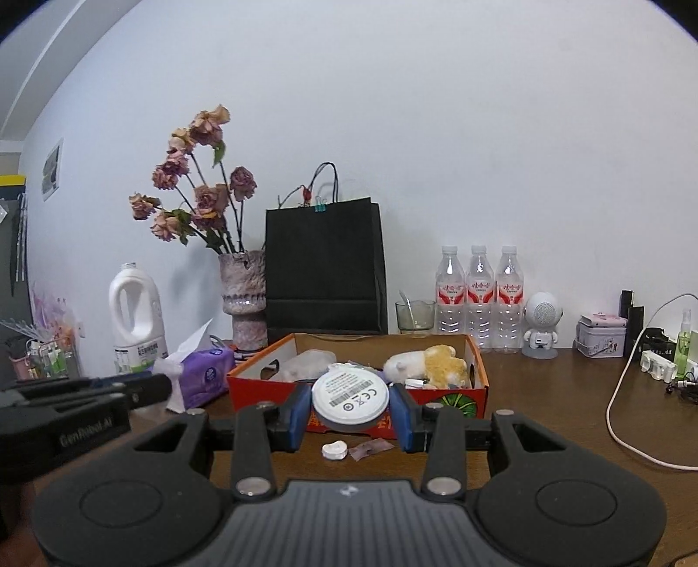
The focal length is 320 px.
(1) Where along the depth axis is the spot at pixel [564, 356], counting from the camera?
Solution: around 571 millimetres
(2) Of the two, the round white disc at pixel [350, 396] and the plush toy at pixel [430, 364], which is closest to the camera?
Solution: the round white disc
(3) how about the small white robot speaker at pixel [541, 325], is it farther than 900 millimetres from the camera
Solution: no
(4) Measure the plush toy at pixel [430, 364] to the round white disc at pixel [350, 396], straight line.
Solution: around 377 millimetres
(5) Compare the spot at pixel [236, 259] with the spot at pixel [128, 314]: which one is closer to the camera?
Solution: the spot at pixel [128, 314]
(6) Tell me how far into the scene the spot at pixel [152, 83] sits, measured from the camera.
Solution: around 854 millimetres
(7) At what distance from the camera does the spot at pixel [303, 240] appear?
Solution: around 664 millimetres
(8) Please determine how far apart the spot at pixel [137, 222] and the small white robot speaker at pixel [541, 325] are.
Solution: around 1294 millimetres
